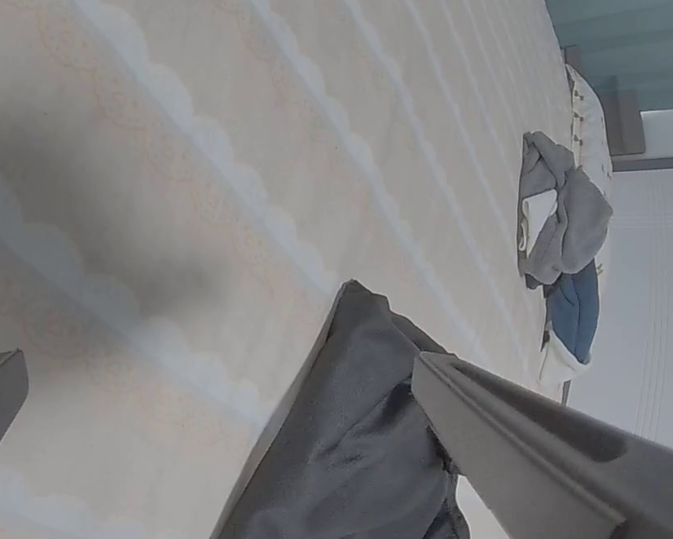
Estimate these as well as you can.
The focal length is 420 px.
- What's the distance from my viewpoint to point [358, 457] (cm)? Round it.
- 24 cm
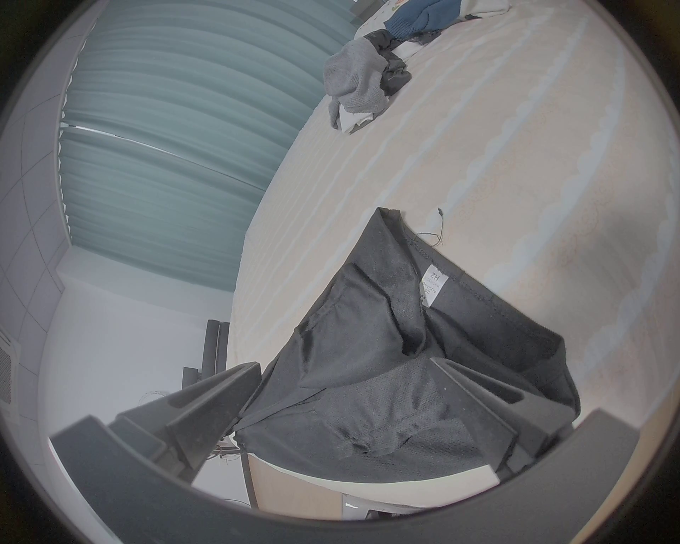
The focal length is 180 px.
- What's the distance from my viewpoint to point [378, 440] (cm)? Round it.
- 11 cm
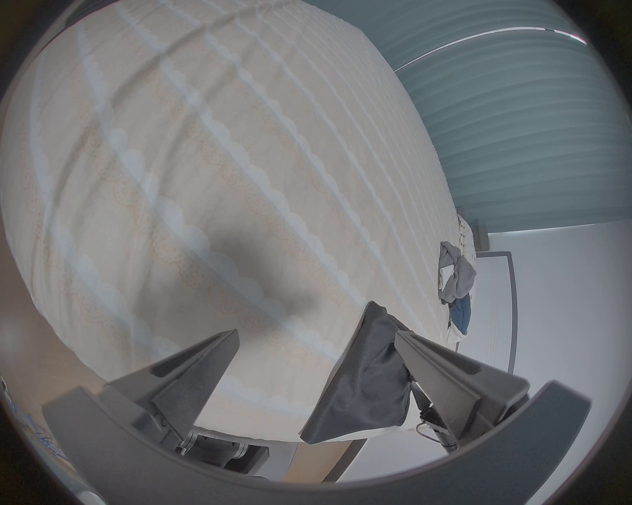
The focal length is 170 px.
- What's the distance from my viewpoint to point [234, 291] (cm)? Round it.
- 12 cm
